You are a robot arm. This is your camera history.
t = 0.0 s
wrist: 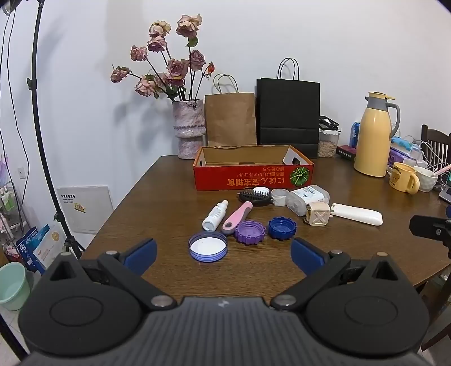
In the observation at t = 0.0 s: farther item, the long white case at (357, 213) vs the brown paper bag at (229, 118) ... brown paper bag
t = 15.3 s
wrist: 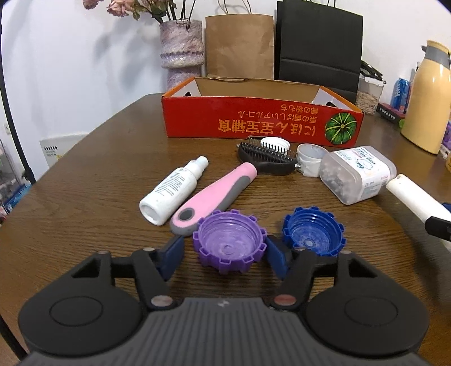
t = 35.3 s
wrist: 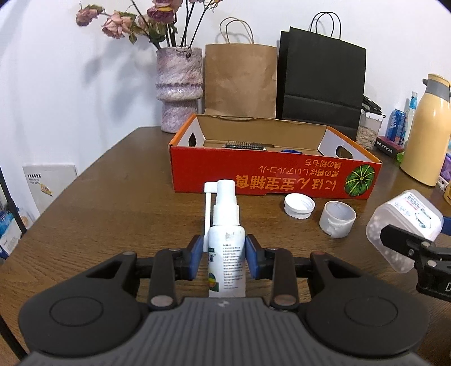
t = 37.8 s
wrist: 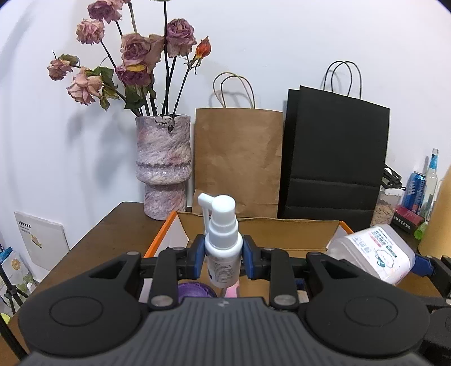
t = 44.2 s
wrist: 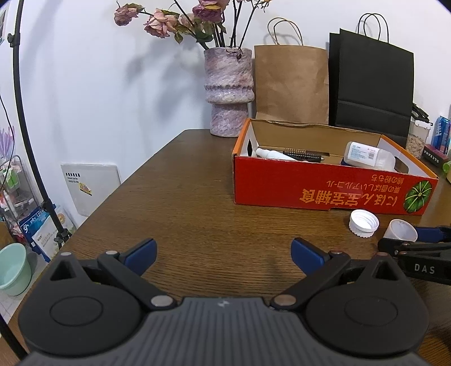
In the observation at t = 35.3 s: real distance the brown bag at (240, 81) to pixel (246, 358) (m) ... 0.59
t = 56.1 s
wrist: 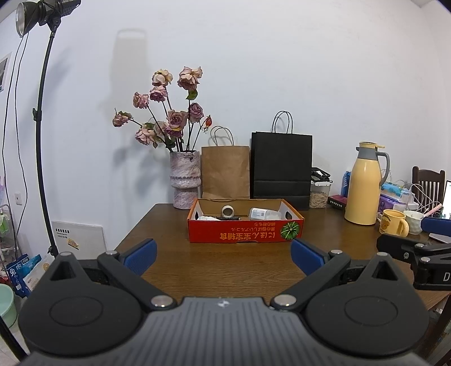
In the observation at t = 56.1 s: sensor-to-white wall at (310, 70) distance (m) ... 0.85
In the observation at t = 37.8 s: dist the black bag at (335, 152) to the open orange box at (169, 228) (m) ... 0.37
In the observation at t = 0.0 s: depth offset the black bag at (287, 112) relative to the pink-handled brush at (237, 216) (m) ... 0.36
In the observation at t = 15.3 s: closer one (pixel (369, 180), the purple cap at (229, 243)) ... purple cap at (229, 243)
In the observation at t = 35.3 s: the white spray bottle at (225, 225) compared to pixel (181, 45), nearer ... white spray bottle at (225, 225)
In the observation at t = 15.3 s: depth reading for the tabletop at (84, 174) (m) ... 0.25
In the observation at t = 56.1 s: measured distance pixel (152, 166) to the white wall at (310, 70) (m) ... 0.89
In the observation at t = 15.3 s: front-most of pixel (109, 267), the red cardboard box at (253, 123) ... pixel (109, 267)
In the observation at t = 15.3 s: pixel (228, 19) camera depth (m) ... 0.47
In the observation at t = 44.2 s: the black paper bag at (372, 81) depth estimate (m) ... 0.39
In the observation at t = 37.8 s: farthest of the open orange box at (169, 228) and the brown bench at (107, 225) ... brown bench
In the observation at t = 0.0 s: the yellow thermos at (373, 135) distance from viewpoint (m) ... 0.59
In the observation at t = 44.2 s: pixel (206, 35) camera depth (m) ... 0.42
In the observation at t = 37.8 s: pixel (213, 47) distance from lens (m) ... 0.44
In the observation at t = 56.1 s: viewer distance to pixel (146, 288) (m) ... 0.06
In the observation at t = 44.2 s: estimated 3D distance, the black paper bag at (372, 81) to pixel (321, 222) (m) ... 0.44
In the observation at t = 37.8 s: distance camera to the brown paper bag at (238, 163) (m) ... 0.47
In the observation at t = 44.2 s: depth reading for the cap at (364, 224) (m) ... 0.21
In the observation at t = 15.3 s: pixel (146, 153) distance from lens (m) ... 0.29
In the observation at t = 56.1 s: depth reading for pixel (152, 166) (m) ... 0.94
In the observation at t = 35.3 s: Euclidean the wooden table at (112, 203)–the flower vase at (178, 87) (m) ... 0.35
